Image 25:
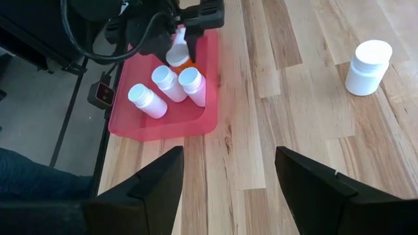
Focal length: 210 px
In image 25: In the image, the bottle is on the right.
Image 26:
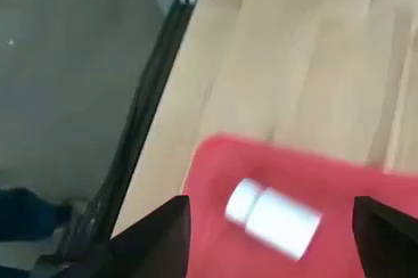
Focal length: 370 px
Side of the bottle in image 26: right.
